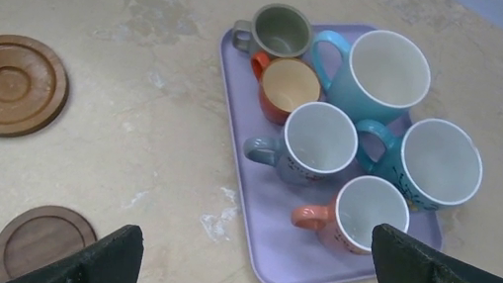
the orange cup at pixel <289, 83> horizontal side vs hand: right
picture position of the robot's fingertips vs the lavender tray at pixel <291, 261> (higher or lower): higher
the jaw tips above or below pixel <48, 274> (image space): above
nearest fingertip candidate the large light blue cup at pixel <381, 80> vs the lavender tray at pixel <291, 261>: the lavender tray
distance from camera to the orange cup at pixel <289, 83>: 0.398 meters
